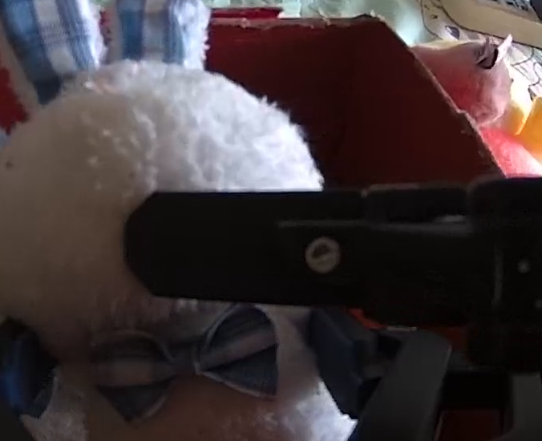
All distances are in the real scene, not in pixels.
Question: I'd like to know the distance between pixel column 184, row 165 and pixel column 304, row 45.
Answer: 164 mm.

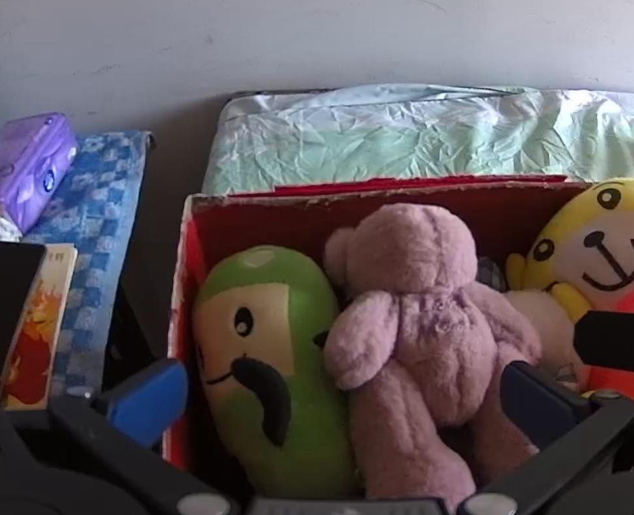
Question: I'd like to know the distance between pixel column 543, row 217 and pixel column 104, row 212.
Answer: 405 mm.

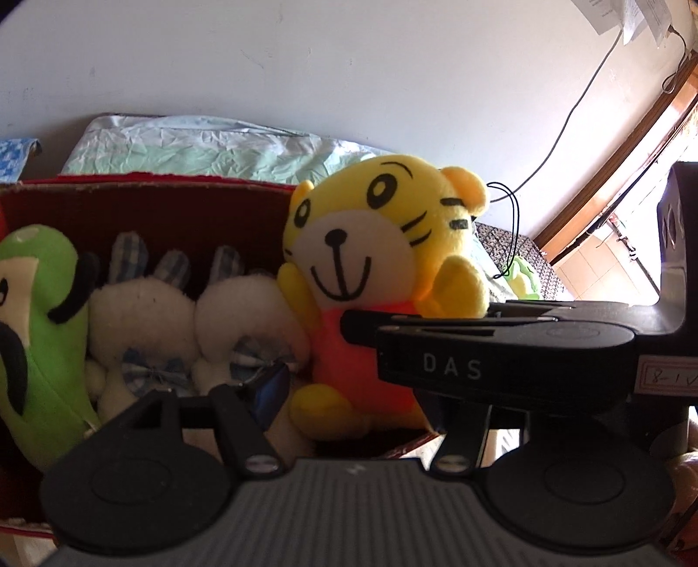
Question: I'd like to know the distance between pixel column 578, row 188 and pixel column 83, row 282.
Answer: 1640 mm.

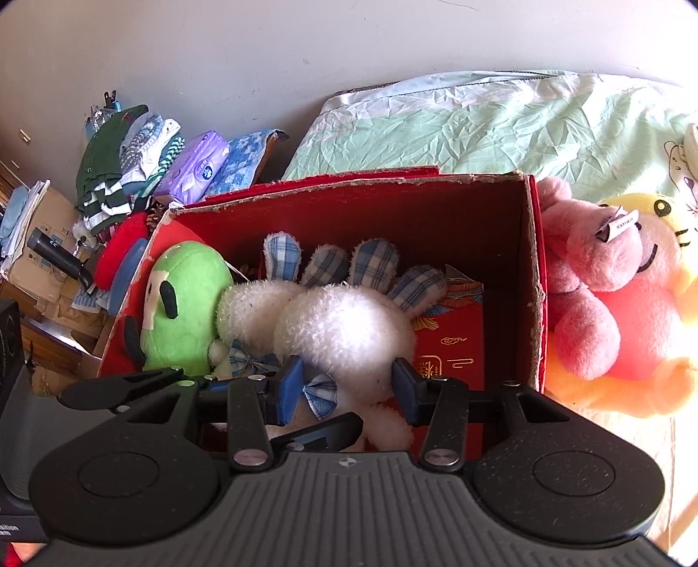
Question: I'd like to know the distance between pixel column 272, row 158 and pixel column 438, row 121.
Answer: 373 mm.

